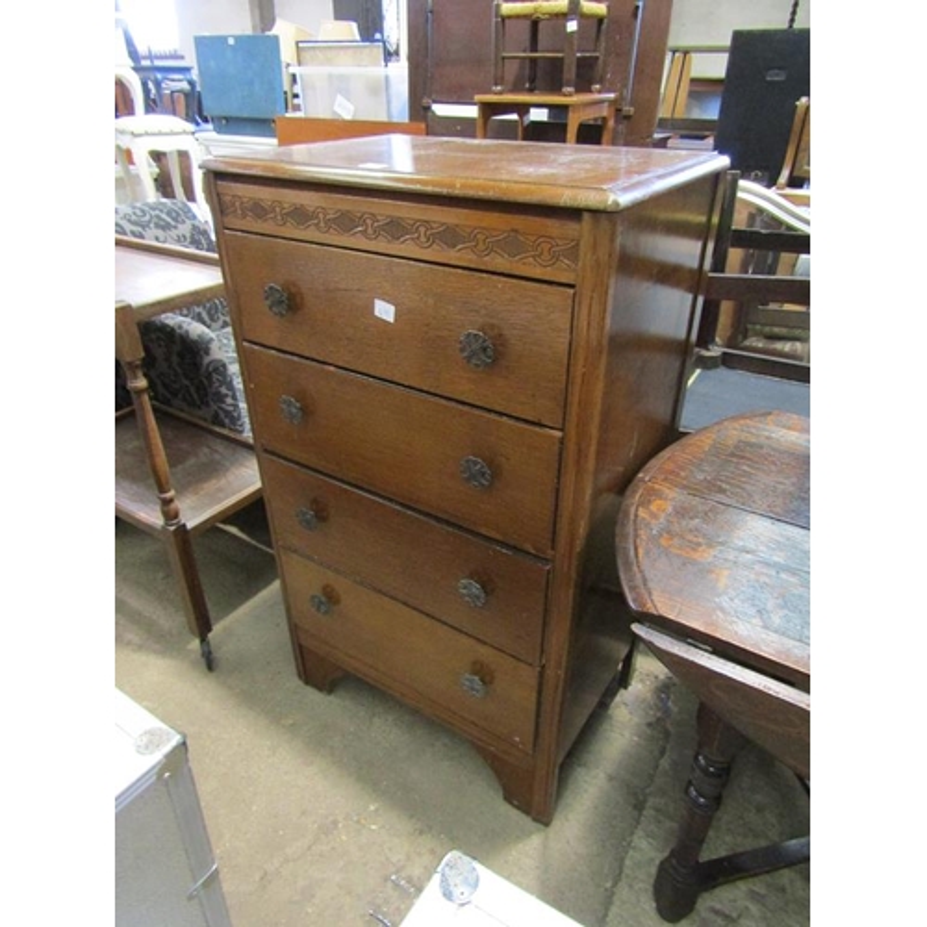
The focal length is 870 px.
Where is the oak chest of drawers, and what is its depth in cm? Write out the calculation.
Position in the image: (462, 408)
Opposite edges: (451, 141), (507, 798)
Size in the image = sqrt((507 - 451)^2 + (798 - 141)^2) = 659 px
Actual size ≈ 114.0 cm
Distance = focal length * actual size / size in the image = 870 * 114.0 / 659 = 150.5 cm
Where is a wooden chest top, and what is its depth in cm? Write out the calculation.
Position in the image: (482, 169)
Opposite edges: (208, 162), (723, 165)
Size in the image = sqrt((723 - 208)^2 + (165 - 162)^2) = 515 px
Actual size ≈ 81.9 cm
Distance = focal length * actual size / size in the image = 870 * 81.9 / 515 = 138.4 cm
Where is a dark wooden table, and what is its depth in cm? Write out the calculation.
Position in the image: (727, 612)
Opposite edges: (720, 883), (727, 419)
Size in the image = sqrt((727 - 720)^2 + (883 - 419)^2) = 464 px
Actual size ≈ 70.4 cm
Distance = focal length * actual size / size in the image = 870 * 70.4 / 464 = 132.0 cm
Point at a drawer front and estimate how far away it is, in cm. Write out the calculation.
Position in the image: (408, 227)
Opposite edges: (219, 201), (579, 249)
Size in the image = sqrt((579 - 219)^2 + (249 - 201)^2) = 363 px
Actual size ≈ 55.8 cm
Distance = focal length * actual size / size in the image = 870 * 55.8 / 363 = 133.7 cm
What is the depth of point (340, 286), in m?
1.486
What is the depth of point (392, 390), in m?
1.521
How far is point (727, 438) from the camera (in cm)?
162.4
